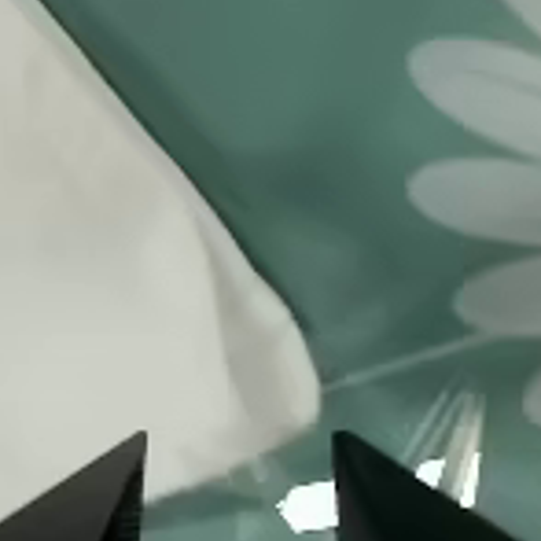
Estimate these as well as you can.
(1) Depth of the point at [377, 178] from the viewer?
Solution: About 16.3cm
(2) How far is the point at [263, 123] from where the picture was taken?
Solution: About 17.0cm
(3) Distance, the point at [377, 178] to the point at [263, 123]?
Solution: About 2.6cm
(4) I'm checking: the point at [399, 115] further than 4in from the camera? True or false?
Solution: True
